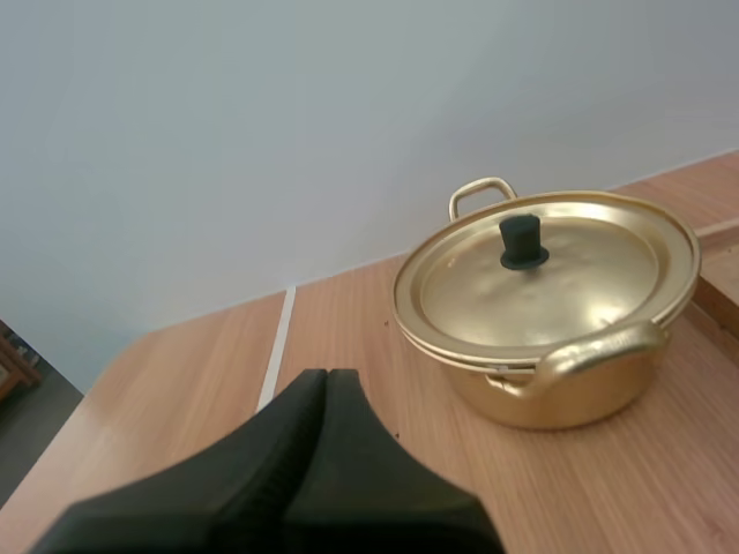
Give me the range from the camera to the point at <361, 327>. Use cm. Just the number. 39.3
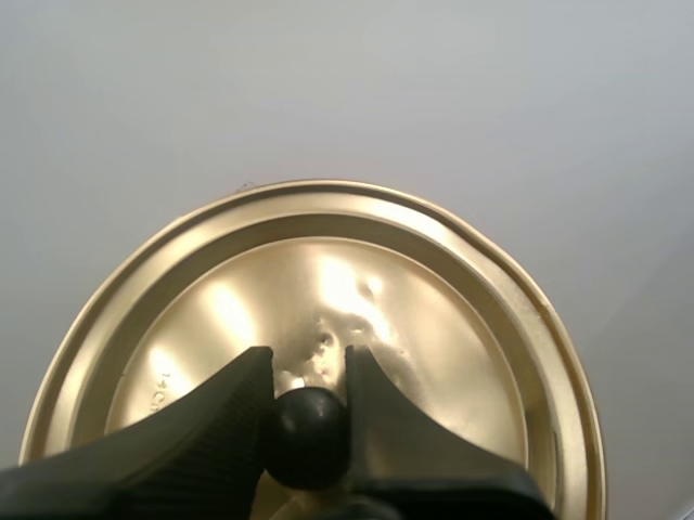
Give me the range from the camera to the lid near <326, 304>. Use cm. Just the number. 14.9
